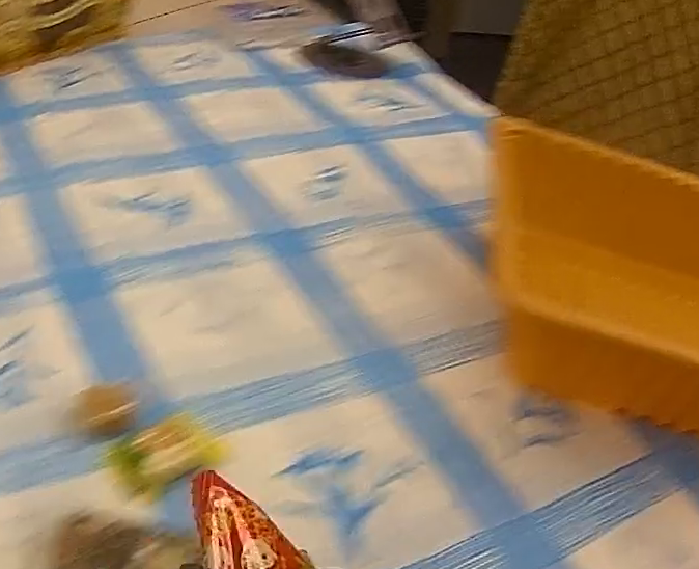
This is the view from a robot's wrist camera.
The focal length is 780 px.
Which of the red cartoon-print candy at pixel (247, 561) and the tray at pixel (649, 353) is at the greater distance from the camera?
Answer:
tray
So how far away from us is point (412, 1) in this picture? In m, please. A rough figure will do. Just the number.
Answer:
1.19
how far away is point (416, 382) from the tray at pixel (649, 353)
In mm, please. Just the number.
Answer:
113
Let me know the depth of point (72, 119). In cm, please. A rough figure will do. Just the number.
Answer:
53
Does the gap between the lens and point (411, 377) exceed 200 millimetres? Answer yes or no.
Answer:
yes
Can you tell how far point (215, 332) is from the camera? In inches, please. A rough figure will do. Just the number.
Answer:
15
